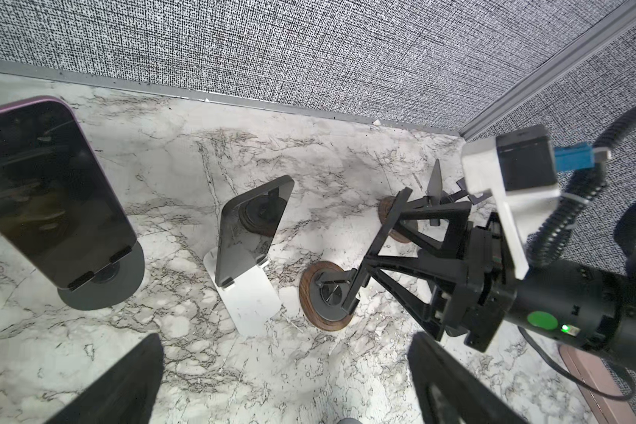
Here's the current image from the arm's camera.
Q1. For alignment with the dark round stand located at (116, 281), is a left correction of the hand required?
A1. Yes

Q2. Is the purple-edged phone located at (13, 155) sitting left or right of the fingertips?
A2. Left

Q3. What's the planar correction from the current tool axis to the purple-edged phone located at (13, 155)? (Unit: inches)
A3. Left 6.6 inches / up 1.6 inches

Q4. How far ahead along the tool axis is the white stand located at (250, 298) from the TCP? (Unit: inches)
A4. Approximately 7.2 inches

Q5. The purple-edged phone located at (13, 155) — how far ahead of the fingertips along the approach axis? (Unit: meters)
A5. Approximately 0.095 meters

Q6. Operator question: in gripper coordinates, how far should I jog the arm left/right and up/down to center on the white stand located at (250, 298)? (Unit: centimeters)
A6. Left 4.3 centimeters / down 16.5 centimeters

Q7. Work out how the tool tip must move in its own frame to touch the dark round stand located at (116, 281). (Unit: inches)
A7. Left 7.5 inches / down 4.6 inches / forward 6.4 inches

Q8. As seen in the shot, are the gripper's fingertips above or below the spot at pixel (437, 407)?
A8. Above

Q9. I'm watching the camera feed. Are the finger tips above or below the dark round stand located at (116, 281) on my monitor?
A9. Below

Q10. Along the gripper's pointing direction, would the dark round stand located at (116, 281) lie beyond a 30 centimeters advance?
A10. No

